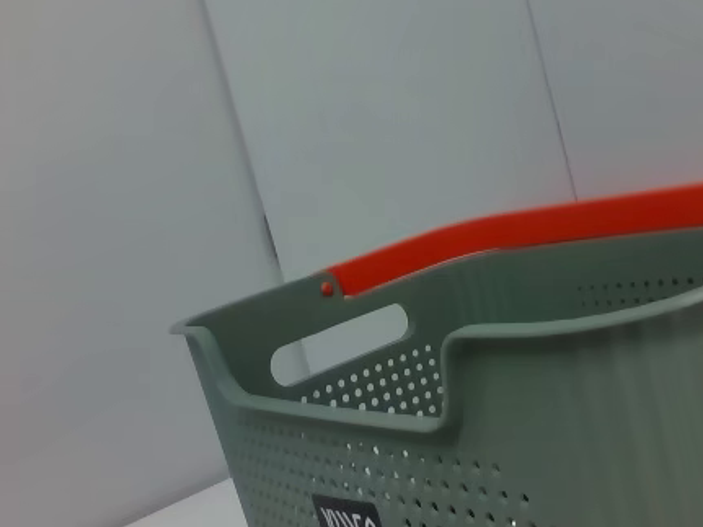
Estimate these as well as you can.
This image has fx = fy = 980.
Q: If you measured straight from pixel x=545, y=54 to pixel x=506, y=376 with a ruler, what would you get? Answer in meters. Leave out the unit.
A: 0.359
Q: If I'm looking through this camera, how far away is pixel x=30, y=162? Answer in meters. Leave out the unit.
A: 0.885
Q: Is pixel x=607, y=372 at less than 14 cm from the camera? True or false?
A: False.
